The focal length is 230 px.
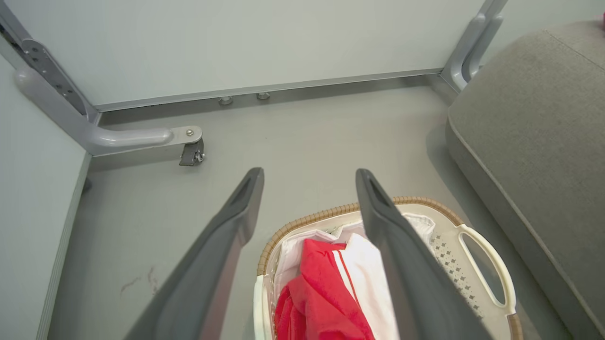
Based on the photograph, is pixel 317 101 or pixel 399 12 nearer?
pixel 399 12

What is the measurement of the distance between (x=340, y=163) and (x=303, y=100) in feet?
0.782

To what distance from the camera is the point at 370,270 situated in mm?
317

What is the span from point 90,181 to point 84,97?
0.180 meters

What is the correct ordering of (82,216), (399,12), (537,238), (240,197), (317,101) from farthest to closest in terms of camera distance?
(317,101) → (399,12) → (82,216) → (537,238) → (240,197)

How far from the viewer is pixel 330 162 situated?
1.815 feet

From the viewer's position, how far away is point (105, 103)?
0.496 m

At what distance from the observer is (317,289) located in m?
0.268

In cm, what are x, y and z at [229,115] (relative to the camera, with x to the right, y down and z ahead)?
(-20.0, -12.7, 62.1)

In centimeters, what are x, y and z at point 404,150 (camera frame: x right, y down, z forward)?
(26.1, -2.9, 59.1)

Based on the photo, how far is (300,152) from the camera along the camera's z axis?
0.566 meters

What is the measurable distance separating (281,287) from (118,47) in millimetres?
517

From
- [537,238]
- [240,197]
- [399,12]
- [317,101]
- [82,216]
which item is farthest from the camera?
[317,101]

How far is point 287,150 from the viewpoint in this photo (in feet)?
1.860

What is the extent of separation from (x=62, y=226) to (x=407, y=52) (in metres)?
0.819

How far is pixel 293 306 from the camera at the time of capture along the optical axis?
270 mm

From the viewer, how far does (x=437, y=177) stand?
0.551 m

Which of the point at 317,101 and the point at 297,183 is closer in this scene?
the point at 297,183

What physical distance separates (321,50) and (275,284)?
500mm

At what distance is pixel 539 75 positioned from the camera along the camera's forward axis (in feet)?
1.080

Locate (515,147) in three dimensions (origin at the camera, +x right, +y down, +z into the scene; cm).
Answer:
(35.2, -2.5, 36.8)

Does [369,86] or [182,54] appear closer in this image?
[182,54]

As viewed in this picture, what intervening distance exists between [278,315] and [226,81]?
48.6 cm
